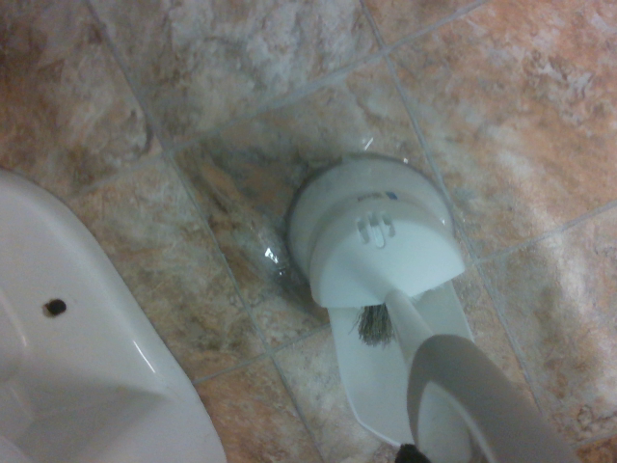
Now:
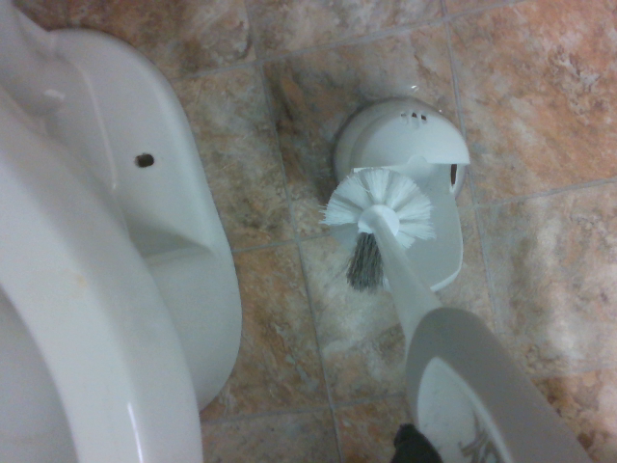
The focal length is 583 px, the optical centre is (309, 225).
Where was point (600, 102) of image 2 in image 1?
[599, 106]
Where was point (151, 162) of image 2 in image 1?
[64, 308]
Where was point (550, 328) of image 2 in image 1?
[600, 382]
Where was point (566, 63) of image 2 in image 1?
[547, 69]
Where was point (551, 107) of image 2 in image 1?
[542, 126]
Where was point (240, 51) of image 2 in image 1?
[141, 146]
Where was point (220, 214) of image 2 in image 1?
[168, 344]
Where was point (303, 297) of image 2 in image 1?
[294, 416]
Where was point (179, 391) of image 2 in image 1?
out of view
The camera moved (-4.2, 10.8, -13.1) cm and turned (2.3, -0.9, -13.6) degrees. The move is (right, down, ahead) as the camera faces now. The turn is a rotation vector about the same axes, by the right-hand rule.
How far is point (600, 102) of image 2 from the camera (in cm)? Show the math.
In image 1: (599, 106)
Lens distortion: small
Corrected for the turn = (599, 106) rotated by (-2.3, 0.9, 13.6) degrees = (626, 202)
Shift in y = 202 - 102 = 100 px
Pixels from centre = 202 - 225 = -23 px
Depth = (focal length · move down - pixels from centre · move ahead) / shift = (583 · 10.8 - (-23) · (-13.1)) / 100 = (6296.4 - 301.3) / 100 = 5995.1 / 100 = 60.0 cm
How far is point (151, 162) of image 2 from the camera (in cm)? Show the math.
In image 1: (64, 308)
Lens distortion: small
Corrected for the turn = (64, 308) rotated by (-2.3, 0.9, 13.6) degrees = (58, 272)
Shift in y = 272 - 162 = 110 px
Pixels from centre = 272 - 225 = 47 px
Depth = (focal length · move down - pixels from centre · move ahead) / shift = (583 · 10.8 - 47 · (-13.1)) / 110 = (6296.4 - (-615.7)) / 110 = 6912.1 / 110 = 62.8 cm
